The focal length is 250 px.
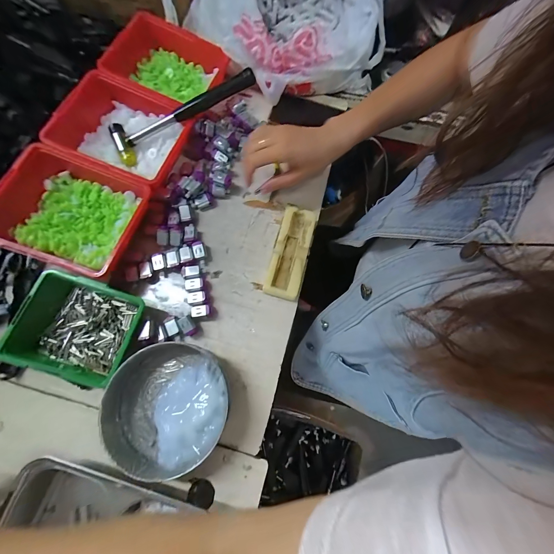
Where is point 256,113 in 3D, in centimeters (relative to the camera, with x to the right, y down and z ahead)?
(-3.7, -29.7, 44.6)

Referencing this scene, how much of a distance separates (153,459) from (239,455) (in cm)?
10.2

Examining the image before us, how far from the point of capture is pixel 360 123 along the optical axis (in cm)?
33.2

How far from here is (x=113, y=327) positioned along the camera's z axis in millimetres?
317

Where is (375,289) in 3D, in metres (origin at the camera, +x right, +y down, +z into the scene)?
(0.098, 0.012, 0.246)

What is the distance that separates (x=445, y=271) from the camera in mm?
192

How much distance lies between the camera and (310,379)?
1.457 feet

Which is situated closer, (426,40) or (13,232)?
(13,232)

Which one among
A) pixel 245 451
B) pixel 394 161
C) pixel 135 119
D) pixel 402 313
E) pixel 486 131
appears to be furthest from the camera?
pixel 394 161

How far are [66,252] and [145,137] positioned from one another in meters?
0.210

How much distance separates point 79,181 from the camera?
14.18 inches

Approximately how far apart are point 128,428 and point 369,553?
312 mm

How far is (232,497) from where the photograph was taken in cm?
29.0

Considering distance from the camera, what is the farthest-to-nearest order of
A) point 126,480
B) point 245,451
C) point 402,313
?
point 245,451, point 126,480, point 402,313

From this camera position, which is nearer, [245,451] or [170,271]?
[245,451]

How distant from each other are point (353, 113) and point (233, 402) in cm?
41.9

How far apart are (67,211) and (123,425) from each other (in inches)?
11.94

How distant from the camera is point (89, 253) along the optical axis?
1.088ft

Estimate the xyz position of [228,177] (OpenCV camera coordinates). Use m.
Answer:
(-0.076, -0.154, 0.381)

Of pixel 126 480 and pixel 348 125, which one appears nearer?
pixel 126 480

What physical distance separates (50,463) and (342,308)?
1.208 feet

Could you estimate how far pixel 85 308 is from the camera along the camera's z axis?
1.049 ft

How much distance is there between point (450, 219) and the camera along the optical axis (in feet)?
0.707
